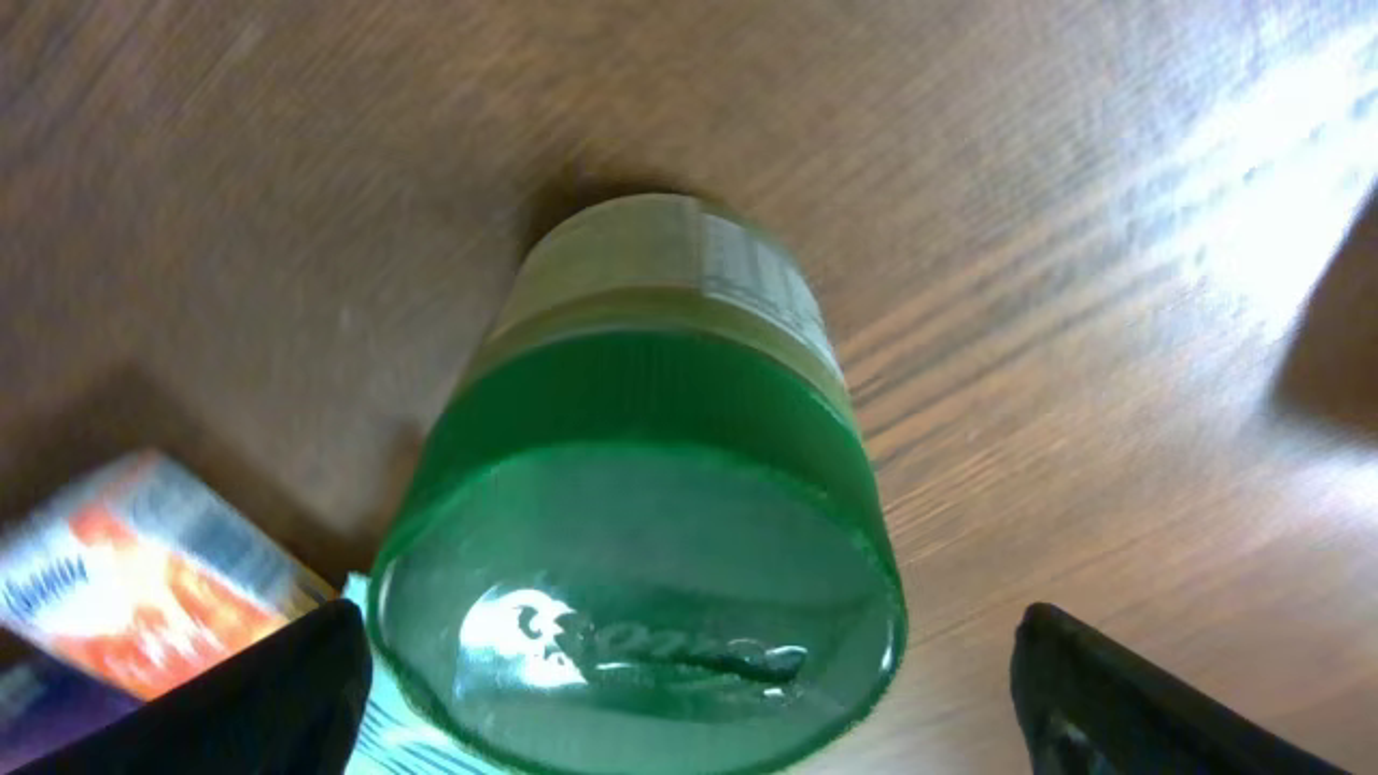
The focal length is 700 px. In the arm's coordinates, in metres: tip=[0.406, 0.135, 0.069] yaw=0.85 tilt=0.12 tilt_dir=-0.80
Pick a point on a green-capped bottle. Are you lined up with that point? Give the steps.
Green-capped bottle: pixel (638, 599)
Spot straight below the gripper: (681, 642)
Gap right in the picture ≈ -0.005 m
Gap up in the picture ≈ 0.016 m
Picture right, in the arm's axes = (cos(yaw), sin(yaw)) = (cos(0.85), sin(0.85)) = (0.660, 0.751)
Picture up, in the arm's axes = (-sin(yaw), cos(yaw)) = (-0.751, 0.660)
Move = gap right * picture right + gap up * picture up = -0.005 * (0.660, 0.751) + 0.016 * (-0.751, 0.660) = (-0.015, 0.007) m
Target = tip + move = (0.406, 0.135) + (-0.015, 0.007) = (0.391, 0.142) m
Length of the move = sqrt((-0.015)^2 + 0.007^2) = 0.017 m
Lined up (within 0.02 m)? 0.017 < 0.02, so yes
